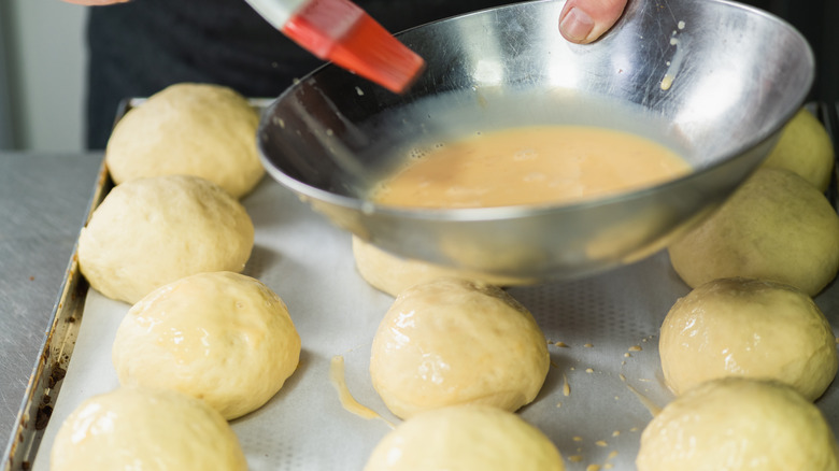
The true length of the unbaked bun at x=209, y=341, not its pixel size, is 98mm.
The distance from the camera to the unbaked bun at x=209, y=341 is 704mm.
